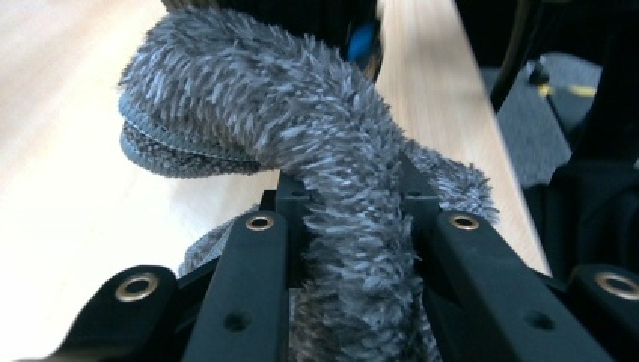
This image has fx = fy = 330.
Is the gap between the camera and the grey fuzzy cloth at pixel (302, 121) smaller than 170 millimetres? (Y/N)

Y

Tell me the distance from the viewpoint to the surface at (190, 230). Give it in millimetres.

I'd say 166 millimetres.

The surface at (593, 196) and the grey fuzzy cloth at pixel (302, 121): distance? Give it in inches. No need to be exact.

Approximately 11 inches.

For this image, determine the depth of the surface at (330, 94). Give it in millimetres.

Roughly 90 millimetres from the viewpoint.

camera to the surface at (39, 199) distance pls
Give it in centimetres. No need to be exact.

Estimated at 18 centimetres.

